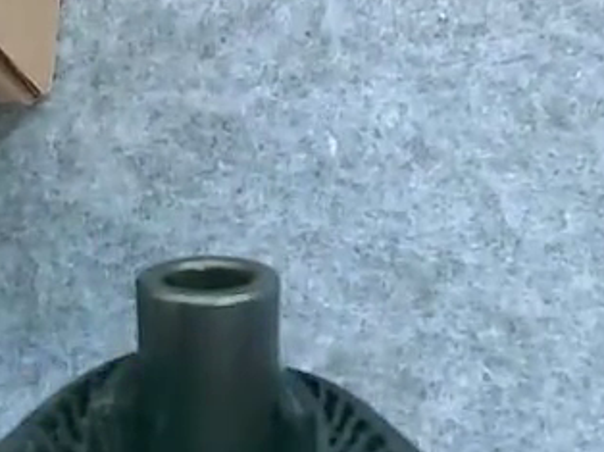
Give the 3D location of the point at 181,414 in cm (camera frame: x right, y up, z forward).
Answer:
(-1.5, -2.3, 10.6)

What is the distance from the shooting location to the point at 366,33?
0.566 feet

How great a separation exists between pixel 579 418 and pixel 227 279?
75 mm

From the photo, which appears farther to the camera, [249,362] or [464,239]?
[464,239]

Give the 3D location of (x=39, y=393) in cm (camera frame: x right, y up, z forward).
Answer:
(-4.8, -3.1, 16.1)

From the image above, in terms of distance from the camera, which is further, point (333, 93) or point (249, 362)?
point (333, 93)

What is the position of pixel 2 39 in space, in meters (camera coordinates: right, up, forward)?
(-0.052, 0.032, 0.150)

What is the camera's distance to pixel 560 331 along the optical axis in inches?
6.22

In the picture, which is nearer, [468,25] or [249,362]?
[249,362]

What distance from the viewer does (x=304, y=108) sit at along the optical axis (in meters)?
0.170

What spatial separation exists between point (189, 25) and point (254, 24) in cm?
1.3

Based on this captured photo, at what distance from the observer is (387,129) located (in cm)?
16.8

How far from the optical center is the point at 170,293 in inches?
4.16

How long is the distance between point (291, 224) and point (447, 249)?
0.096 feet

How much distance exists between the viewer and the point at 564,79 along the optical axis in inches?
6.61

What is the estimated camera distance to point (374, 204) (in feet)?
0.541

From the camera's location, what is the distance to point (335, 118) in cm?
16.9

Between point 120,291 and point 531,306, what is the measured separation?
2.99 inches

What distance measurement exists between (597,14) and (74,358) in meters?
0.119

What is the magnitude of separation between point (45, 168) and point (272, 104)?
4.6 centimetres

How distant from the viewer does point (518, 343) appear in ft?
0.518
